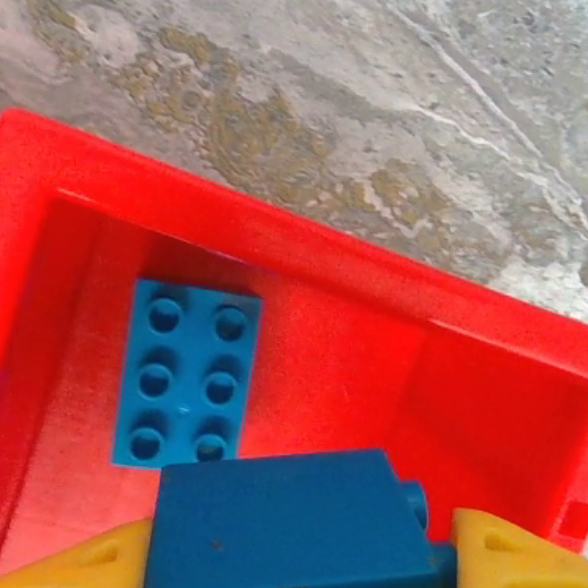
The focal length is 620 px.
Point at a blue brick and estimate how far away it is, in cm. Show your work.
Pixel: (286, 549)
Edge pixels: (146, 575), (454, 575)
Size in pixels = 454 - 146 = 308 px
Actual size: about 3.7 cm
Depth = focal length * actual size / size in pixels = 620 * 3.7 / 308 = 7.4 cm
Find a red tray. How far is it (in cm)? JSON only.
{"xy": [500, 416], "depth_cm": 13.3}
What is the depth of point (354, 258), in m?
0.099
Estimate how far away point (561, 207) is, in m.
0.190
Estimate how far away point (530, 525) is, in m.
0.119
